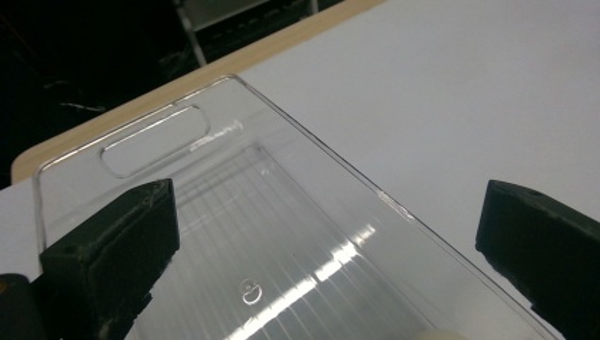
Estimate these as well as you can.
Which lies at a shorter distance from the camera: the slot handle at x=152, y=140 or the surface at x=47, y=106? slot handle at x=152, y=140
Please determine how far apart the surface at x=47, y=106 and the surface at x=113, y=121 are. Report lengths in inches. 35.0
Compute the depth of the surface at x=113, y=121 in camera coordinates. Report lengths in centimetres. 38.0
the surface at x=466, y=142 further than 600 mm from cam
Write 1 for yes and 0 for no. 0
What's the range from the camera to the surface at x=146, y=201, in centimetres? 7.3
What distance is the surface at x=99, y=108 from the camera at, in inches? 52.9
